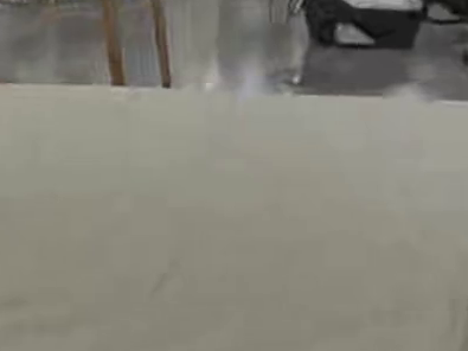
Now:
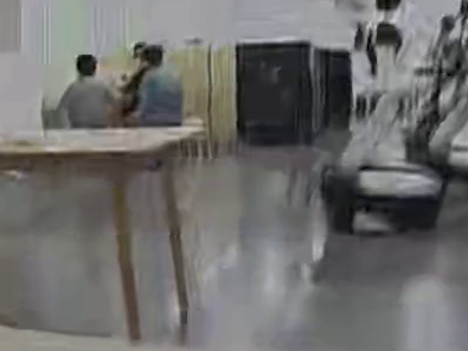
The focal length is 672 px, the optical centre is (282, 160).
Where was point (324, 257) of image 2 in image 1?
[303, 67]
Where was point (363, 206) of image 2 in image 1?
[344, 19]
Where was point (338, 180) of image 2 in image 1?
out of view
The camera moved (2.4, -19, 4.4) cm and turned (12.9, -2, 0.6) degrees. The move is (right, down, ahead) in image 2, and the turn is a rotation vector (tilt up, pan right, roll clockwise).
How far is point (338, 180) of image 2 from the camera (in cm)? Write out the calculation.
Match in image 1: out of view, so can't triangulate
Depth ≈ 392.6 cm
